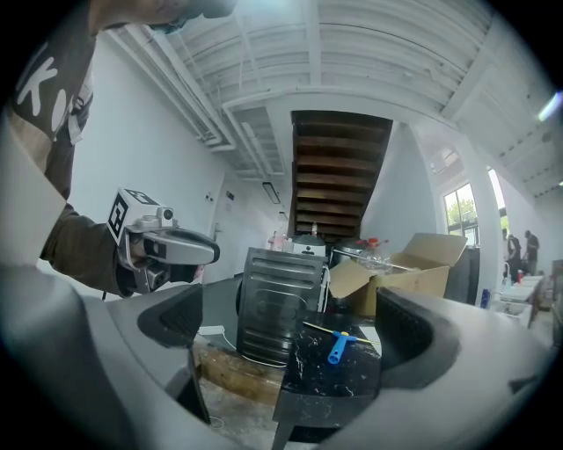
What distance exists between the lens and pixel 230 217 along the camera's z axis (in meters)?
2.617

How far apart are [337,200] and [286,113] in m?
1.598

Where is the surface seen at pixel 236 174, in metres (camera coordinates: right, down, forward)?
(-0.999, -1.042, 2.634)

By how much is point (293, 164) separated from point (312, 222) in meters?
1.185

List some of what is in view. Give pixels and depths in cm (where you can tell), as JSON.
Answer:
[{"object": "open cardboard box", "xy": [414, 263]}, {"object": "squeegee", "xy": [338, 344]}, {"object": "ribbed metal cabinet", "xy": [276, 304], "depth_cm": 76.6}]

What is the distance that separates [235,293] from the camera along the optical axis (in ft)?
6.533

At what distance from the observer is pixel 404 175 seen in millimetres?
1208

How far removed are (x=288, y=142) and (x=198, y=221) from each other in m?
1.783

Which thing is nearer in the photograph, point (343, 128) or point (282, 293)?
point (282, 293)

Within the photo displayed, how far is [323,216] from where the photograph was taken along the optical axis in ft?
8.261

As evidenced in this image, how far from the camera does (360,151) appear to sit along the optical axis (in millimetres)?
1543

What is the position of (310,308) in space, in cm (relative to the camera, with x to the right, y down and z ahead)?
(16.4, 52.2, 73.4)

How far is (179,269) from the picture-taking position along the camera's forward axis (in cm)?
17.5

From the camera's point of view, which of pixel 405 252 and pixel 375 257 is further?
pixel 405 252

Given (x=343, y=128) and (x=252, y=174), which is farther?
(x=252, y=174)

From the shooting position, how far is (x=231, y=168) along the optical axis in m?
2.465

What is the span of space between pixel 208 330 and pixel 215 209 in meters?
1.840

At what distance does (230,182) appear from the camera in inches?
97.81
